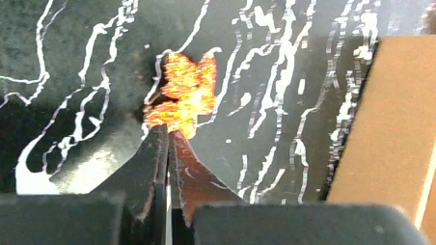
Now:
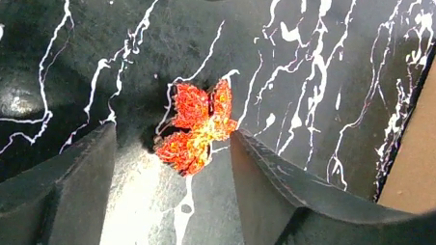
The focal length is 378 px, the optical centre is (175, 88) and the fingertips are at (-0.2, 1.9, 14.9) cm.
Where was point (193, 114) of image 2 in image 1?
[182, 85]
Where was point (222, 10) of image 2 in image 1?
out of view
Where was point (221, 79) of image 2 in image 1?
[205, 55]
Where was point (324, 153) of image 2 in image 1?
[289, 135]
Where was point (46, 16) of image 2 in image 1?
out of view
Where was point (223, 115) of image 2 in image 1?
[208, 89]
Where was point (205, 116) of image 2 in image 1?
[192, 88]
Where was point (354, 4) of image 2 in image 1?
out of view
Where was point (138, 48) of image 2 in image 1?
[133, 17]
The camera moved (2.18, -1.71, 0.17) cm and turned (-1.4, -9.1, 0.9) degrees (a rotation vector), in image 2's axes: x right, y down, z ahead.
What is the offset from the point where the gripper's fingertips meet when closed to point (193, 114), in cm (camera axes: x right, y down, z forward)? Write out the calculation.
In image 1: (182, 85)
Lens distortion: small
With the camera's turn undone = (182, 85) rotated by (1.4, 9.1, -0.9) degrees = (243, 75)
Shift in x = 243 - 193 = 50 px
Pixels from centre = 243 - 175 = 68 px
Depth = (focal length * move right - pixels from centre * move ahead) / shift = (378 * 2.18 - 68 * 0.17) / 50 = (824.04 - 11.56) / 50 = 812.48 / 50 = 16.2 cm
Right of the camera = (x - centre x) * depth / focal length = (193 - 175) * 16.2 / 378 = 0.8 cm
Down from the camera = (y - centre y) * depth / focal length = (114 - 88) * 16.2 / 378 = 1.1 cm
From the fingertips = (right, down, depth) - fingertips = (0.8, 1.1, 16.2) - (-0.2, 1.9, 14.9) = (1.0, -0.8, 1.3) cm
Between the fingers? maybe
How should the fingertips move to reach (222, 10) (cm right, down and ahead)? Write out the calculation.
In image 1: out of view, so can't triangulate
Estimated depth ~ 17.8 cm
Right of the camera = (x - centre x) * depth / focal length = (222 - 175) * 17.8 / 378 = 2.2 cm
Down from the camera = (y - centre y) * depth / focal length = (10 - 88) * 17.8 / 378 = -3.7 cm
From the fingertips = (right, down, depth) - fingertips = (2.2, -3.7, 17.8) - (-0.2, 1.9, 14.9) = (2.4, -5.6, 2.9) cm
Between the fingers? no
